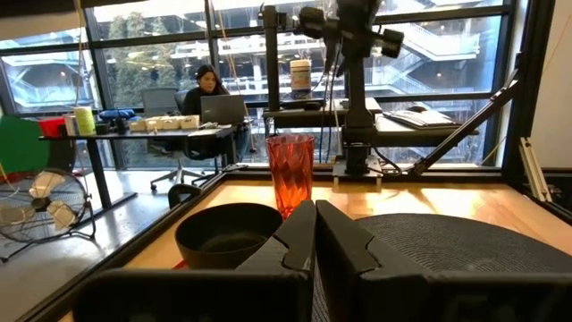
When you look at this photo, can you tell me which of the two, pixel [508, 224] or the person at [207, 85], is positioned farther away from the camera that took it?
person at [207, 85]

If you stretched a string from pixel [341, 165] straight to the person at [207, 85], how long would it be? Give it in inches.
84

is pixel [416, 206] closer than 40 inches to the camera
yep

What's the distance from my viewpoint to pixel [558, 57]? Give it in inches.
24

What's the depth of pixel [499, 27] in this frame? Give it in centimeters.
280

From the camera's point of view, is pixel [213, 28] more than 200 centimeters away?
yep

